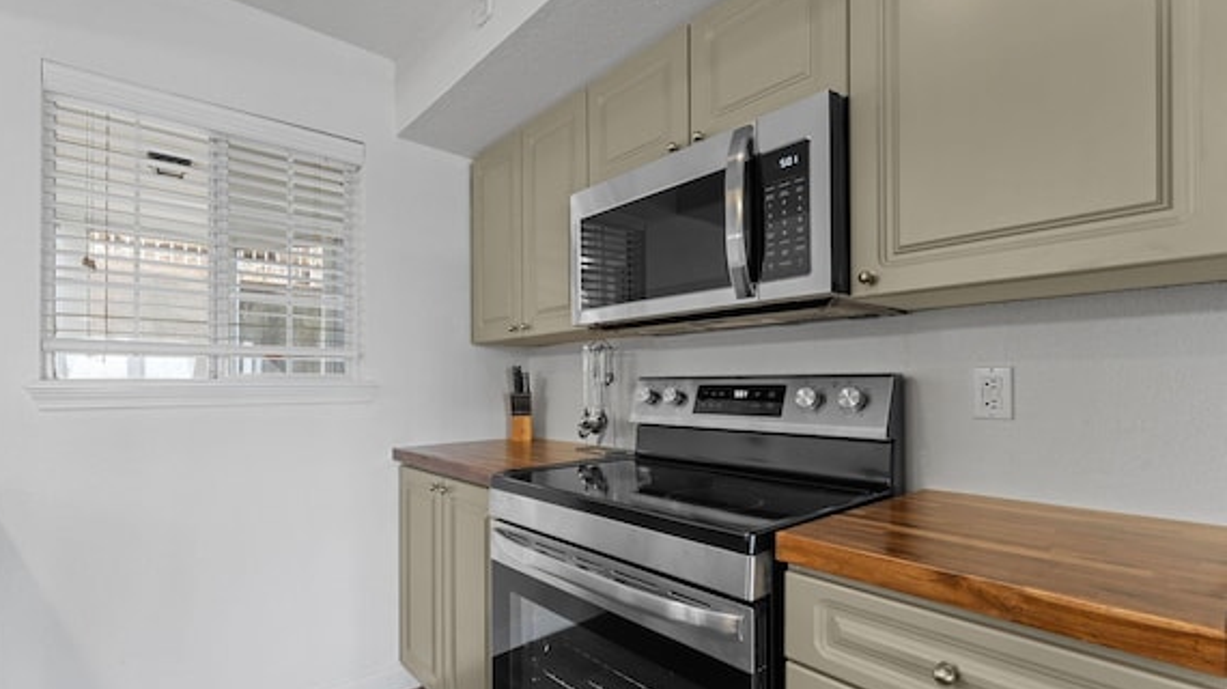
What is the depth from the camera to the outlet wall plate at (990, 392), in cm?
135.1
